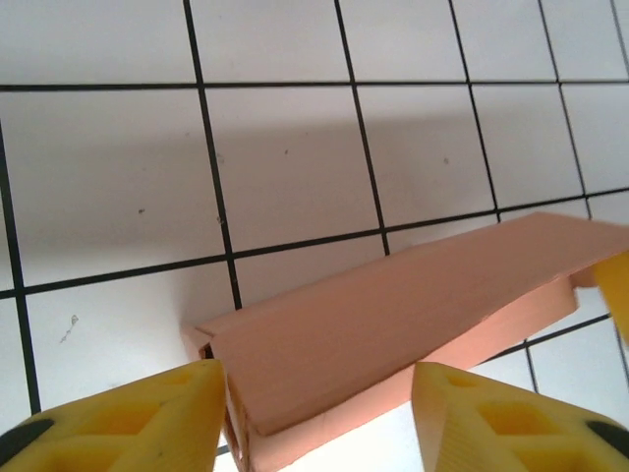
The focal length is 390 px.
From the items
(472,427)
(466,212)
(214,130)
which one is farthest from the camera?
(466,212)

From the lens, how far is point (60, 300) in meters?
0.19

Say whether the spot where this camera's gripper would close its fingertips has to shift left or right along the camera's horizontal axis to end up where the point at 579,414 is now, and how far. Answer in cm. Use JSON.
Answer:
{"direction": "right", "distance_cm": 4.4}

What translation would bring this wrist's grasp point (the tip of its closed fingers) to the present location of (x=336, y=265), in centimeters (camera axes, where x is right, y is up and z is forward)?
(1.3, 1.7, 14.5)

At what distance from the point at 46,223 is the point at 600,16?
480mm

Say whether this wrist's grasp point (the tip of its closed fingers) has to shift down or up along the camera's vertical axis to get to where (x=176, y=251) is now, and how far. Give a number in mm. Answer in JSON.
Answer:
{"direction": "up", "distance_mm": 27}

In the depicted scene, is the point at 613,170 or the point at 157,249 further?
the point at 613,170

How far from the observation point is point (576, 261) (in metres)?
0.13

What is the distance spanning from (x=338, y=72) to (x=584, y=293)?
0.26 m

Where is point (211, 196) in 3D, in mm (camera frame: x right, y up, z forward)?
(-57, 24, 218)

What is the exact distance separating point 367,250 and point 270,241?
6.3 centimetres

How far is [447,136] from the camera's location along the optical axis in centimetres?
28.1

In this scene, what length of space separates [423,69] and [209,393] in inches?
10.72

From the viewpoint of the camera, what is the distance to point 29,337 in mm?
181

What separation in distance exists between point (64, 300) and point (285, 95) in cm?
16.7

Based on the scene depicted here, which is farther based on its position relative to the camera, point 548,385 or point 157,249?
point 548,385

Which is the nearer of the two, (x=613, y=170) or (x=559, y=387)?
(x=559, y=387)

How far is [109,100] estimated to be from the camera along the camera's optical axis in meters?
0.21

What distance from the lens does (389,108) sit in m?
0.27

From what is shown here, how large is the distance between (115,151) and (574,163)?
347mm

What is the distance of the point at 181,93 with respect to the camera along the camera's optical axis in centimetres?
21.9

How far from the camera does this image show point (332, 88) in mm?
253

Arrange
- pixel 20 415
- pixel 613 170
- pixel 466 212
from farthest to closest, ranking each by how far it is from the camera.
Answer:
1. pixel 613 170
2. pixel 466 212
3. pixel 20 415

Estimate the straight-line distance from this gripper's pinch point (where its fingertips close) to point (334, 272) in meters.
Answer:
0.14

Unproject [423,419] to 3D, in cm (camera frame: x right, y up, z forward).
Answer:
(2.5, -4.0, 8.6)

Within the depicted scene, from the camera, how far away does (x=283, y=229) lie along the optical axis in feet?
0.76

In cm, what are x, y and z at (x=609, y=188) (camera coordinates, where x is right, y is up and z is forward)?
(26.0, 4.4, 33.7)
